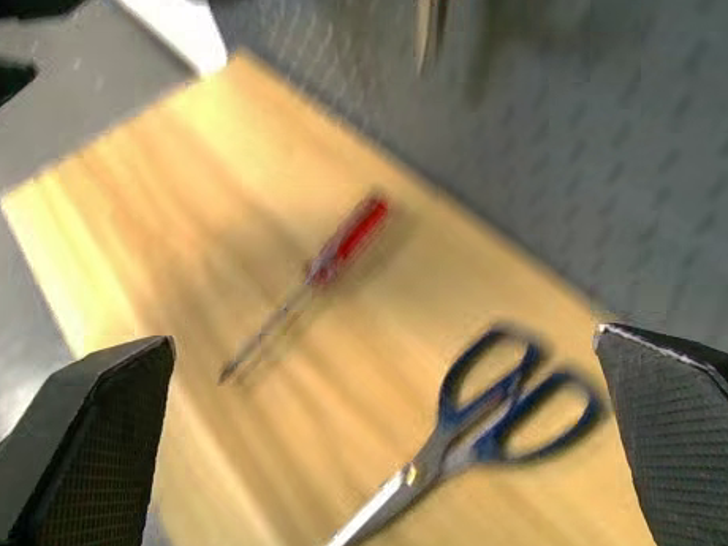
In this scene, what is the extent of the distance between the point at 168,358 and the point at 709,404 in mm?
78

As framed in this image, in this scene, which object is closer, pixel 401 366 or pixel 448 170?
pixel 401 366

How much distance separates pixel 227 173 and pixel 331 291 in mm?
174

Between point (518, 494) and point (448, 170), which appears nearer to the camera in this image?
point (518, 494)

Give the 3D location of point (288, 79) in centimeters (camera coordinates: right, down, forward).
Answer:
(-7.4, -18.8, 60.9)

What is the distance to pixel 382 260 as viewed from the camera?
1.448ft

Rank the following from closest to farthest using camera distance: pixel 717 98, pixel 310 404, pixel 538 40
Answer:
pixel 717 98
pixel 538 40
pixel 310 404

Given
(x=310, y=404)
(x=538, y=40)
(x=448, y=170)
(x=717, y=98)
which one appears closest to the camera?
(x=717, y=98)

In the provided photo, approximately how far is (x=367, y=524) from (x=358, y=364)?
10.3 centimetres

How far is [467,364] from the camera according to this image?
0.378m

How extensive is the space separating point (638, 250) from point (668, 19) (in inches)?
5.59

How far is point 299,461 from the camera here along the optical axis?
1.190 ft

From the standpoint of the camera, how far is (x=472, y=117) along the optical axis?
41.0cm

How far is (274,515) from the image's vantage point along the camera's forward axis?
347 millimetres

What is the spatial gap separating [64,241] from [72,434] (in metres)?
0.524

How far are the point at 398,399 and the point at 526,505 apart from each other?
3.74 inches

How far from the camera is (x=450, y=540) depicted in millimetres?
318

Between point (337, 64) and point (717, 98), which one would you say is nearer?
point (717, 98)

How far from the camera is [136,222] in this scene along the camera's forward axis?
526mm

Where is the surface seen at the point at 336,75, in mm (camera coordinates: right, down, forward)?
(-24, -170, 542)

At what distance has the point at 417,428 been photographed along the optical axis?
1.184 ft

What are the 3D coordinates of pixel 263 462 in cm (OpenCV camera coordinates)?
(-6.1, 11.5, 36.7)

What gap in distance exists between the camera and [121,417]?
77 millimetres
